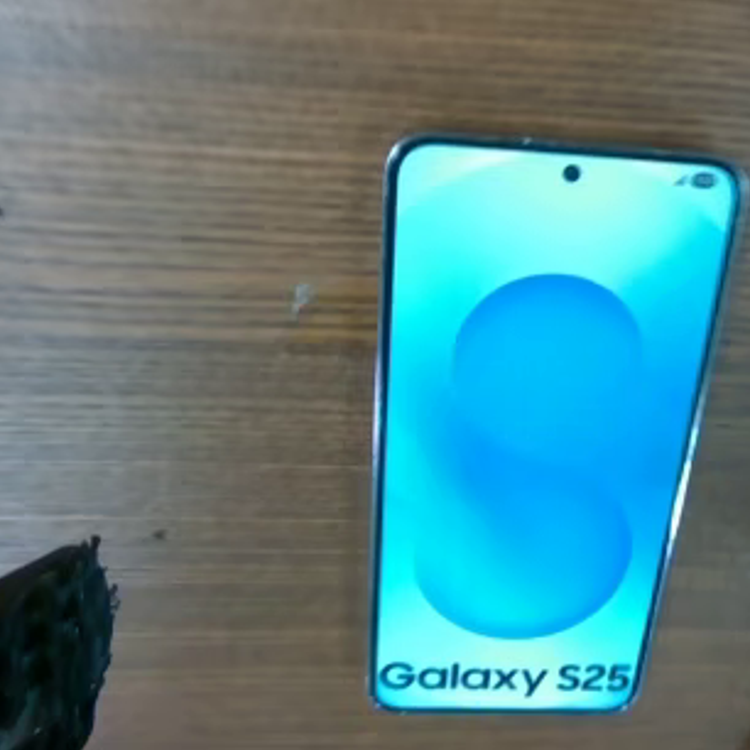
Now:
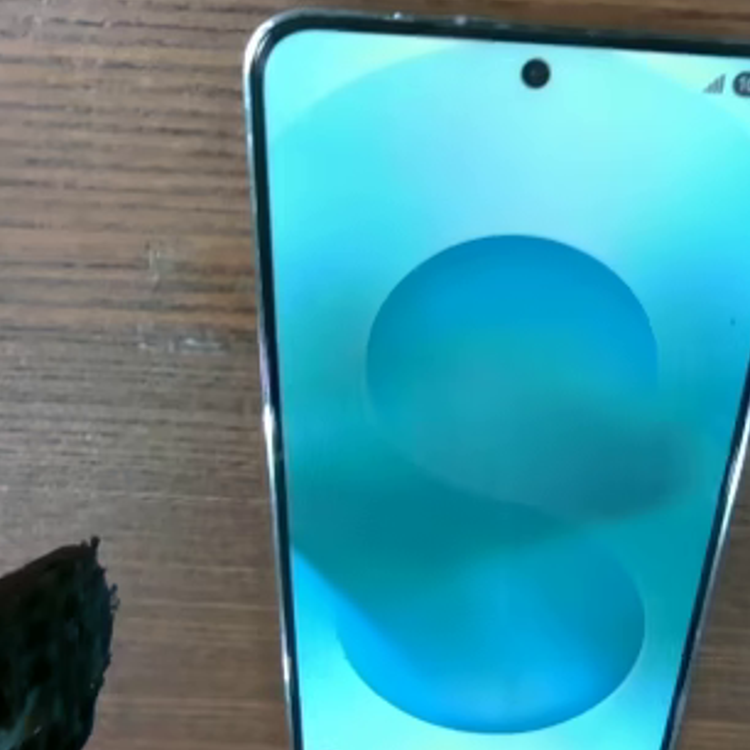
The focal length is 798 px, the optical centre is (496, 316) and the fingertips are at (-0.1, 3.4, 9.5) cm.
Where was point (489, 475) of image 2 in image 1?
[530, 440]
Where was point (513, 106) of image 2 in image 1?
[557, 193]
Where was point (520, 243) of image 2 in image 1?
[558, 279]
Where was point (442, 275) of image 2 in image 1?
[506, 300]
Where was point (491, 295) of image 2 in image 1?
[537, 313]
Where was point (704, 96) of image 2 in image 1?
[674, 188]
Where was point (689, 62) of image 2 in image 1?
[665, 167]
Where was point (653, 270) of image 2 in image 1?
[641, 297]
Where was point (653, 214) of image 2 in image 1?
[641, 261]
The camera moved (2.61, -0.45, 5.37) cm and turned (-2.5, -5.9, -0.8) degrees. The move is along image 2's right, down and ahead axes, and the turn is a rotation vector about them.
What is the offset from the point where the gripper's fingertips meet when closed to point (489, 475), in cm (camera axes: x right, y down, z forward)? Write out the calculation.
Same point in image 1: (530, 440)
Lens distortion: small
With the camera's turn undone = (530, 440) rotated by (2.5, 5.9, 0.8) degrees = (611, 407)
Disparity in x = 611 - 489 = 122 px
Pixels from centre = 611 - 496 = 115 px
Depth = (focal length · move right - pixels from centre · move ahead) / disparity = (798 · 2.61 - 115 · 5.37) / 122 = (2082.78 - 617.55) / 122 = 1465.23 / 122 = 12.0 cm
Right of the camera = (x - centre x) · depth / focal length = (489 - 496) · 12.0 / 798 = -0.1 cm
Down from the camera = (y - centre y) · depth / focal length = (475 - 316) · 12.0 / 798 = 2.4 cm
Offset = (right, down, depth) - fingertips = (-0.1, 2.4, 12.0) - (-0.1, 3.4, 9.5) = (0.0, -1.0, 2.5) cm
If I closed now, would that point be between the fingertips? no
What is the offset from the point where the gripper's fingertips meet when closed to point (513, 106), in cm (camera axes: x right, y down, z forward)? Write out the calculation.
Same point in image 1: (557, 193)
Lens distortion: small
With the camera's turn undone = (557, 193) rotated by (2.5, 5.9, 0.8) degrees = (643, 157)
Disparity in x = 643 - 513 = 130 px
Pixels from centre = 643 - 496 = 147 px
Depth = (focal length · move right - pixels from centre · move ahead) / disparity = (798 · 2.61 - 147 · 5.37) / 130 = (2082.78 - 789.39) / 130 = 1293.39 / 130 = 9.9 cm
Right of the camera = (x - centre x) · depth / focal length = (513 - 496) · 9.9 / 798 = 0.2 cm
Down from the camera = (y - centre y) · depth / focal length = (106 - 316) · 9.9 / 798 = -2.6 cm
Offset = (right, down, depth) - fingertips = (0.2, -2.6, 9.9) - (-0.1, 3.4, 9.5) = (0.3, -6.0, 0.4) cm
If I closed now, would that point be between the fingertips? no
